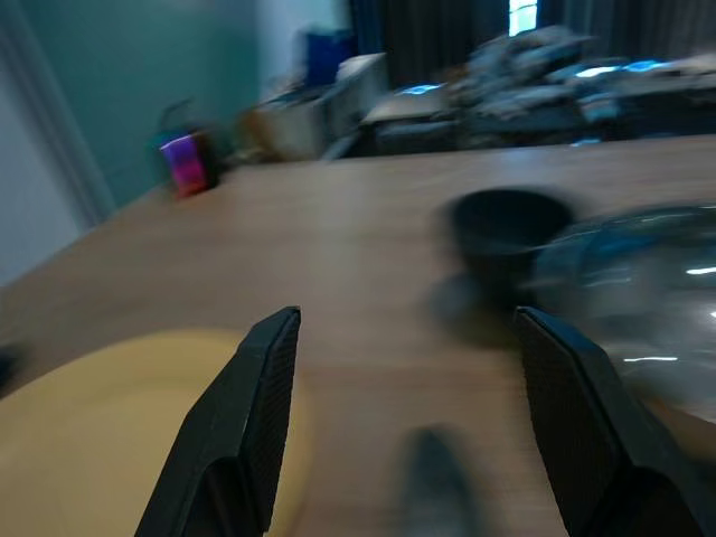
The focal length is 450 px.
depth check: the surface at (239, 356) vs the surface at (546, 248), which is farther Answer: surface at (546, 248)
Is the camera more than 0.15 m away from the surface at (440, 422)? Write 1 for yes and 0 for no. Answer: 1
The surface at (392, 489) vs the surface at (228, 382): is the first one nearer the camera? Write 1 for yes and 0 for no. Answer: 0
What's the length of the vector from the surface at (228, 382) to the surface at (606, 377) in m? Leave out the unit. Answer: 0.064
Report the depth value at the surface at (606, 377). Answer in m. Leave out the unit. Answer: 0.077
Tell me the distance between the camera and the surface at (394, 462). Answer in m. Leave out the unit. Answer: 0.197
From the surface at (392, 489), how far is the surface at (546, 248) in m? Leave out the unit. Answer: 0.131
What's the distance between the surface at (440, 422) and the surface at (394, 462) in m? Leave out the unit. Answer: 0.029
